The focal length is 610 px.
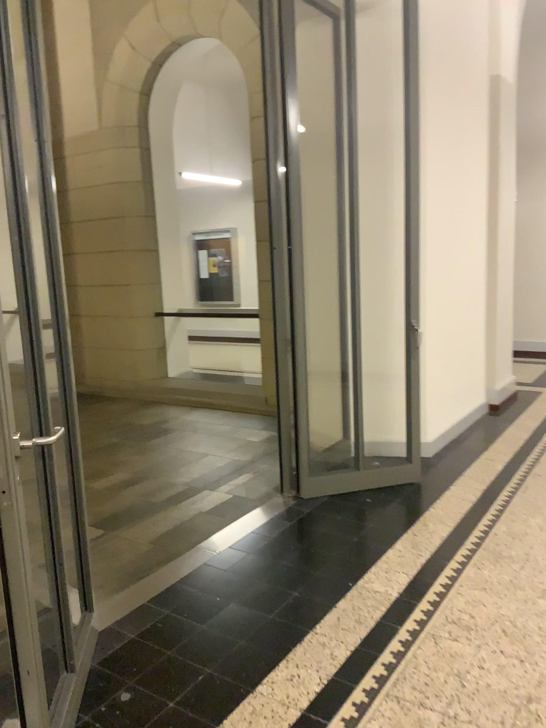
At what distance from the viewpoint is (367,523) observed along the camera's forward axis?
3.39 metres

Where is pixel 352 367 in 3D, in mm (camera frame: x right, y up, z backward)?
(595, -80, -4457)

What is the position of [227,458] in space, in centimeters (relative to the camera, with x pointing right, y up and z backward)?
(-34, -78, -462)

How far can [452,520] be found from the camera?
133 inches

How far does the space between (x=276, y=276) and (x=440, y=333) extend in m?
1.56

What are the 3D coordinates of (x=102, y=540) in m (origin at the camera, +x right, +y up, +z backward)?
(-0.92, -1.00, -3.29)

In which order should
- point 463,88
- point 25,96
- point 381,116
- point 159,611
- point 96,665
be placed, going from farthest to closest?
point 463,88 → point 381,116 → point 159,611 → point 96,665 → point 25,96

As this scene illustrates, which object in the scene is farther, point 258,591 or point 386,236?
point 386,236

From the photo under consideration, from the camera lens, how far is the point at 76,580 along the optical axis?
2182 mm

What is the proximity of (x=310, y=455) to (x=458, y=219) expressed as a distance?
2.16 m

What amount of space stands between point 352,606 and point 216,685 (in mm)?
713

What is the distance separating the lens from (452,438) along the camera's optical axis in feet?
15.3

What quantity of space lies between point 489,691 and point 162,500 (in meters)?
2.30

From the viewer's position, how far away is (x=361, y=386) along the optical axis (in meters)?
4.52

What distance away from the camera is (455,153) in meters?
4.57

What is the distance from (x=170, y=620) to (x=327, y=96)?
3.47 m

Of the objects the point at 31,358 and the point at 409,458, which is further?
the point at 409,458

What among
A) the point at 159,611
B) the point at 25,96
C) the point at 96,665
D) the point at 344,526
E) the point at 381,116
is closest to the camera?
the point at 25,96

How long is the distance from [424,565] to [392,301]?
203cm

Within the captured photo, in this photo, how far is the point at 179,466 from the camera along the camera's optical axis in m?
4.47

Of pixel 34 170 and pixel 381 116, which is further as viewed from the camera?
pixel 381 116

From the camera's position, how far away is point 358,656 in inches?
88.8

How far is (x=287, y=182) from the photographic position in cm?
344
